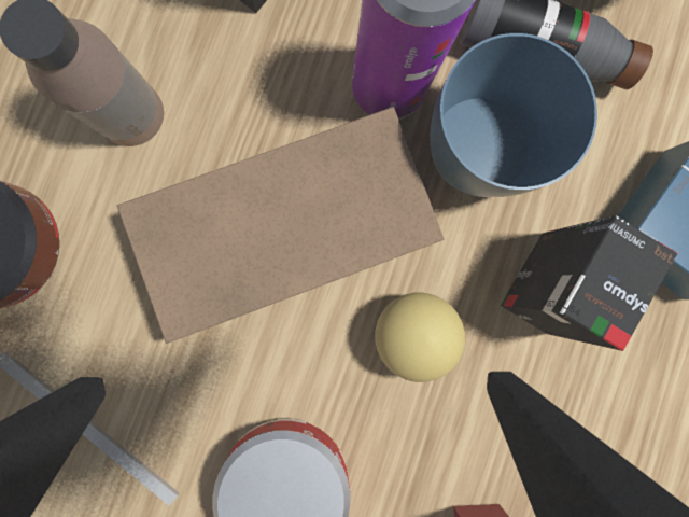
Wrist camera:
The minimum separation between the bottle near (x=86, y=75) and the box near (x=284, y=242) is 1.8 inches.
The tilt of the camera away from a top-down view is 4°.
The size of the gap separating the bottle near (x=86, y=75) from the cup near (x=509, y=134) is 7.0 inches.
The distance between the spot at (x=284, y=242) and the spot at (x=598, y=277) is 7.0 inches.
